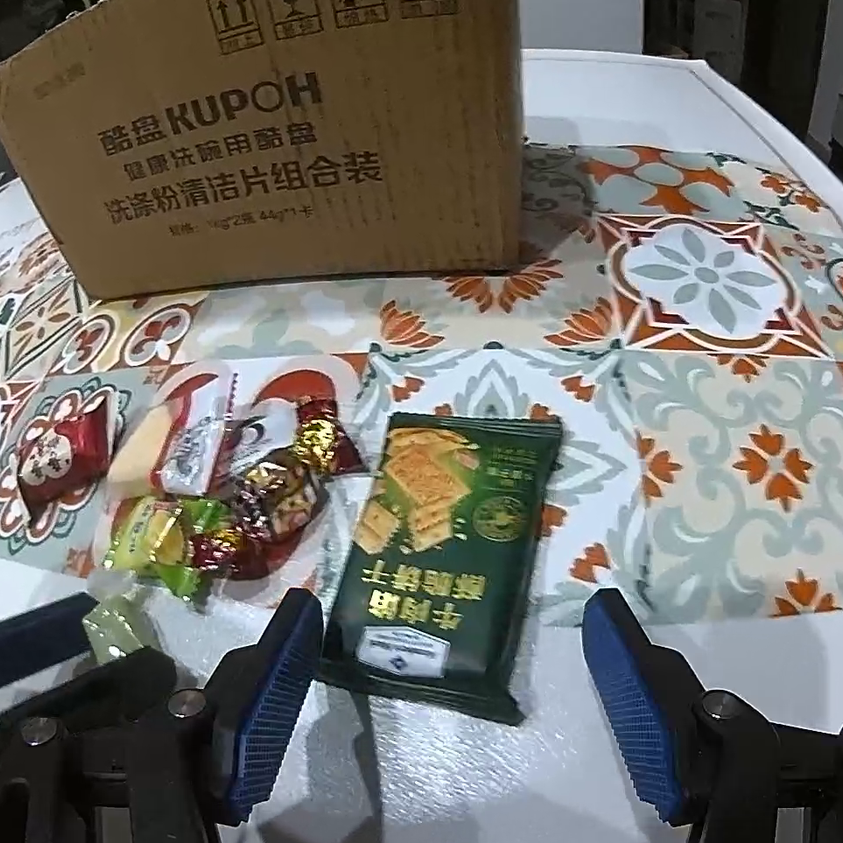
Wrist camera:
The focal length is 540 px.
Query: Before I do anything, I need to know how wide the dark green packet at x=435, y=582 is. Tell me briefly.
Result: The dark green packet at x=435, y=582: about 5cm.
